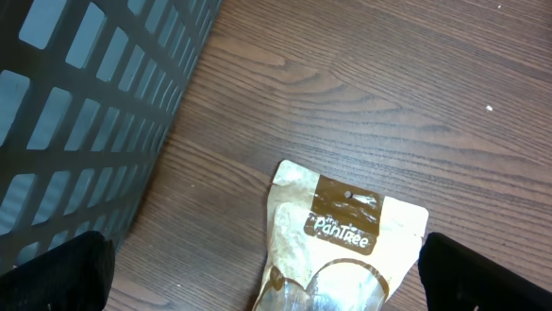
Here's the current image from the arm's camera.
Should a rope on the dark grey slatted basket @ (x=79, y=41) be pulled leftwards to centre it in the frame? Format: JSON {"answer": "no"}
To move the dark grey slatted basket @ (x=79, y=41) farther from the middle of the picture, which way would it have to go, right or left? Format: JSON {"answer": "left"}
